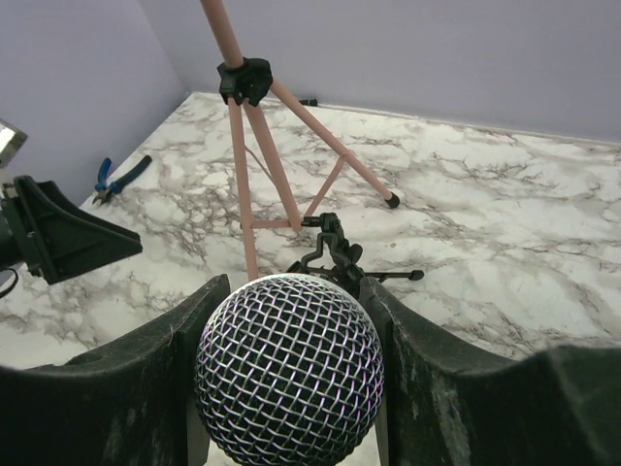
Measured from the camera, pixel (501,145) sits behind pixel (202,359) by 57cm.
The range from the camera to pixel (326,315) is 10cm.
Between pixel (197,277) and pixel (164,172), the one that comes first in depth is pixel (197,277).
The nearer to the camera, of pixel (411,191) and pixel (38,114), is pixel (411,191).
The actual distance between pixel (326,315) and pixel (197,277) is close to 55cm.
The distance separating pixel (164,172) and pixel (202,359) is roughly 80cm.
Between pixel (501,145) and pixel (411,191), the distance is 18cm.
